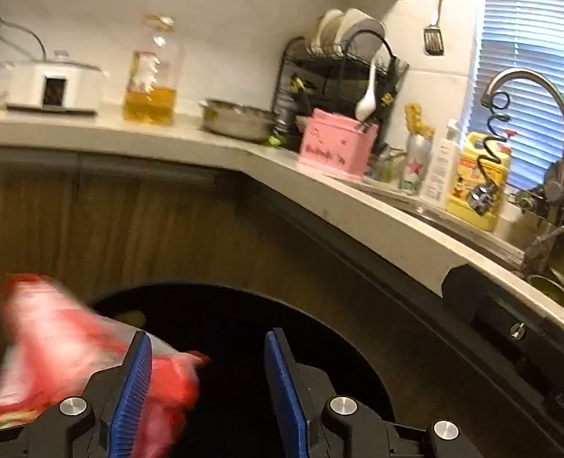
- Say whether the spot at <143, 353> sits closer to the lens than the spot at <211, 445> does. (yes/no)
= yes
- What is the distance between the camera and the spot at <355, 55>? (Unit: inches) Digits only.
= 40.3
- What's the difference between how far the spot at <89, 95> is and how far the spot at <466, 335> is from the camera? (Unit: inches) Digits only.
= 18.2
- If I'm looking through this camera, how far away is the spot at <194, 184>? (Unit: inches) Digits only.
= 29.0
